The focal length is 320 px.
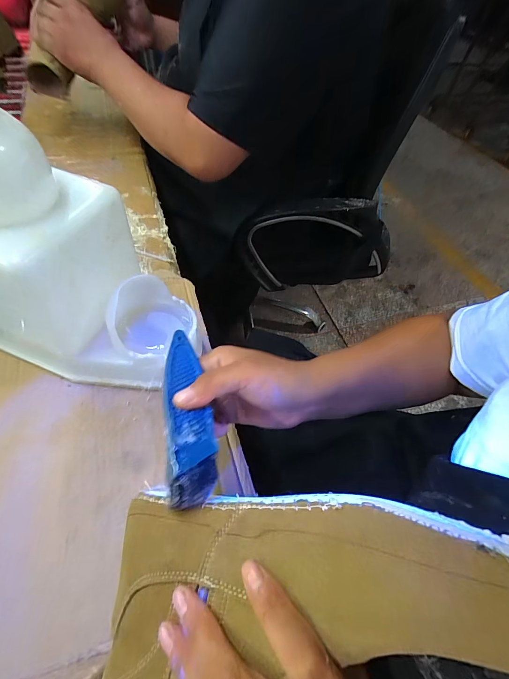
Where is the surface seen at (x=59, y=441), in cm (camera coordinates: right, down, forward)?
(-18.8, 9.8, 31.1)

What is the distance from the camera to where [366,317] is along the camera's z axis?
4.751 ft

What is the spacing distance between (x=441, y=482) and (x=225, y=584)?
0.629 ft

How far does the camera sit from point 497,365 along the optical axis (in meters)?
0.287

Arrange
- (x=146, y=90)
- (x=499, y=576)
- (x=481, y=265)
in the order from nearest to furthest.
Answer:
(x=499, y=576)
(x=146, y=90)
(x=481, y=265)

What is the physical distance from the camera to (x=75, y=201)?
0.272 metres

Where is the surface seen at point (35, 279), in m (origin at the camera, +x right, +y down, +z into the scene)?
(-0.167, -0.046, 0.246)

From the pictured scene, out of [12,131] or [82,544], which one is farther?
[82,544]

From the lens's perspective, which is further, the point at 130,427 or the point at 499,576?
the point at 130,427

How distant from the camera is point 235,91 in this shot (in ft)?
1.605

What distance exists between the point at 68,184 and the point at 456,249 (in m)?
2.092

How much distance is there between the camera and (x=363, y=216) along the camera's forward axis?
2.457 ft

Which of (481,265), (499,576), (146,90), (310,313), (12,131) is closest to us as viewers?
(499,576)

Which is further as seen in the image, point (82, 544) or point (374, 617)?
point (82, 544)

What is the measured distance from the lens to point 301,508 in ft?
0.600

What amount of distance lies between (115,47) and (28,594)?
2.359ft

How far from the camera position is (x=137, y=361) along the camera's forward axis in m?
0.314

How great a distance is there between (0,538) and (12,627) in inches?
2.52

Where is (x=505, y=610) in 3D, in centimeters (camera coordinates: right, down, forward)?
(9.9, 10.7, 12.7)

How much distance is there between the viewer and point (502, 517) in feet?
0.687

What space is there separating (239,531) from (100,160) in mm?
698

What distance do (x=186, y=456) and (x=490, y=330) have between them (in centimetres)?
27.6

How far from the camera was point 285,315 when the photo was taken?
54.06 inches
